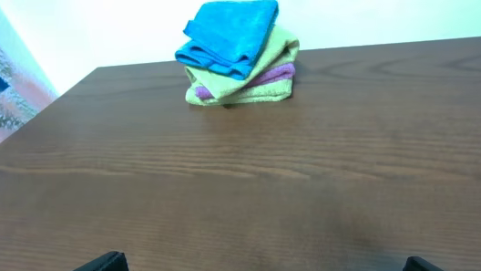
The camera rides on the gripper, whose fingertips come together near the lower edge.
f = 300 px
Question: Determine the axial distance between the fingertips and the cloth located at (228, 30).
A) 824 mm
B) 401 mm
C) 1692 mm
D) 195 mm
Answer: B

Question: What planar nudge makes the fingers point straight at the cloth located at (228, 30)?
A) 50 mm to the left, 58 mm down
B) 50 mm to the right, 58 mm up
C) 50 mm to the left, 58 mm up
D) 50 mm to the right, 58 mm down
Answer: C

